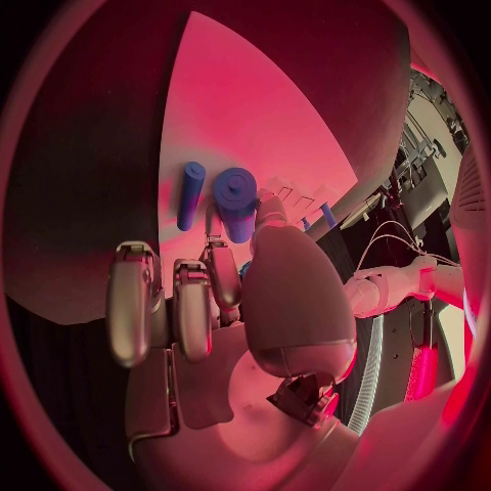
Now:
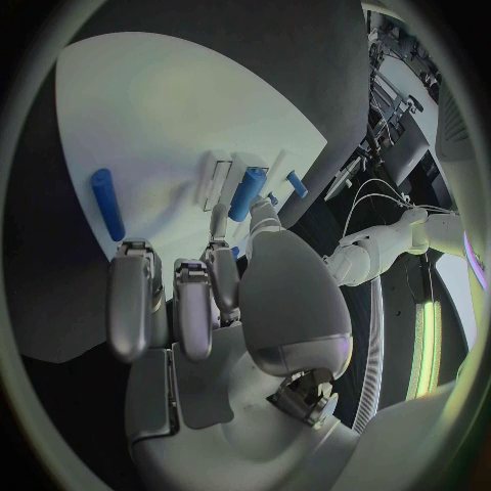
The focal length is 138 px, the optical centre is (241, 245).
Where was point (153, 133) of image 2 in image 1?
[244, 147]
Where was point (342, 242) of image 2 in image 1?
[356, 275]
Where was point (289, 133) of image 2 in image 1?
[333, 171]
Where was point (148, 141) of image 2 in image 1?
[238, 152]
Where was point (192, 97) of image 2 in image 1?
[281, 129]
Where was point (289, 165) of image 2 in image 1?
[325, 197]
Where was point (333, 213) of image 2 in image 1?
[347, 244]
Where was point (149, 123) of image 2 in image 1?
[245, 137]
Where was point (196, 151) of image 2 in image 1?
[267, 172]
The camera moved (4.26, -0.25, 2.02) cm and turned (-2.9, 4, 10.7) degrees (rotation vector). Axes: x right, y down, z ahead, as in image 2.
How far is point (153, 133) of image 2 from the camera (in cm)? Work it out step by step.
In image 1: (244, 147)
Lens distortion: too large to triangulate
Estimated depth ≈ 6.8 cm
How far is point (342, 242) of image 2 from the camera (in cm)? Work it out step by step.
In image 1: (356, 275)
Lens distortion: too large to triangulate
Estimated depth ≈ 30.4 cm
